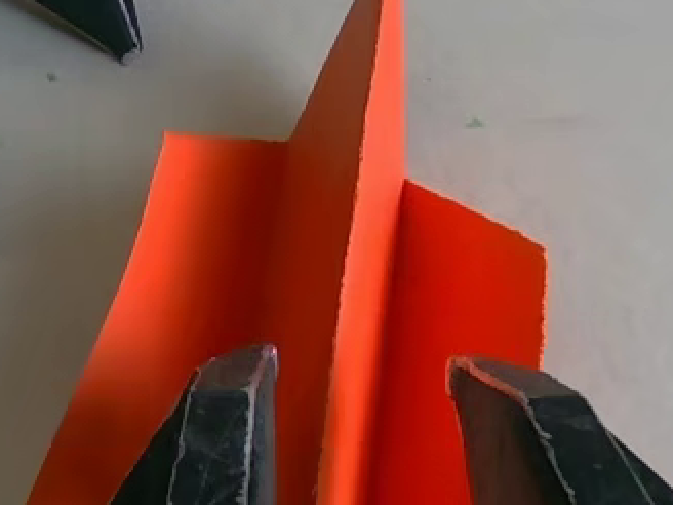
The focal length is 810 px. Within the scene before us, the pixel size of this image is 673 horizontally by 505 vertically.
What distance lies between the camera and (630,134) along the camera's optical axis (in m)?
0.206

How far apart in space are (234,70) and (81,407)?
9.6 centimetres

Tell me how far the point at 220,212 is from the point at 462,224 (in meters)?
0.047

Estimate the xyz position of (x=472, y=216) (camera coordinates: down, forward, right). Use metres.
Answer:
(-0.007, 0.149, 0.025)

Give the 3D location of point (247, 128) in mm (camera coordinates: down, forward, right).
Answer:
(-28, 186, -21)

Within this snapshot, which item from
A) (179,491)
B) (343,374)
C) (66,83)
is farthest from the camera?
(66,83)

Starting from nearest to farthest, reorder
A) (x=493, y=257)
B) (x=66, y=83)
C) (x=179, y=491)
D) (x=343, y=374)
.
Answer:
(x=179, y=491)
(x=343, y=374)
(x=493, y=257)
(x=66, y=83)

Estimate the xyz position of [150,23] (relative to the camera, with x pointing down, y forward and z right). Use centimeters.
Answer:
(-5.7, 20.0, -4.6)

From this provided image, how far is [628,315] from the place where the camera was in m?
0.173

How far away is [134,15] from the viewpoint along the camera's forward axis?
0.622 ft

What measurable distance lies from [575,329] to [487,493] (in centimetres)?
8.7

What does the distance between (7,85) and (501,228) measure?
114 millimetres

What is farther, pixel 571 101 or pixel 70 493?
pixel 571 101

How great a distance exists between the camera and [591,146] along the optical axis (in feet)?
0.662

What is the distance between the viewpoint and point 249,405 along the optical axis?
0.078 metres

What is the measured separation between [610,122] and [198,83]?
104 mm

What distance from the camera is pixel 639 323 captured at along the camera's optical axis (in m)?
0.173

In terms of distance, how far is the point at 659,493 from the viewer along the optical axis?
70 mm

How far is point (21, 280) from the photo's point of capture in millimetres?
152

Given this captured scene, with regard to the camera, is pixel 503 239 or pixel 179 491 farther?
pixel 503 239

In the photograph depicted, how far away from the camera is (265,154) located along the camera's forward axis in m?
0.170

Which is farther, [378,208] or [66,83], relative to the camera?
[66,83]
